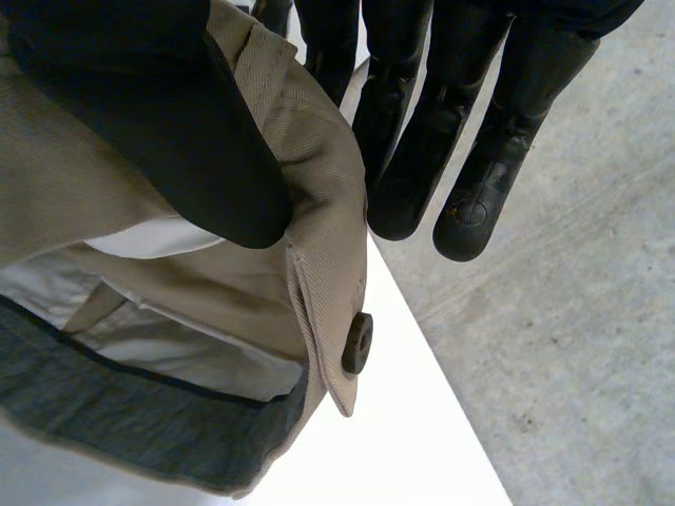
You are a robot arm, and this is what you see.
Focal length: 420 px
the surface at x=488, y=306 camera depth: 649 millimetres
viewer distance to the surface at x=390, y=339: 570 millimetres
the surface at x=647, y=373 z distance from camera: 514 millimetres
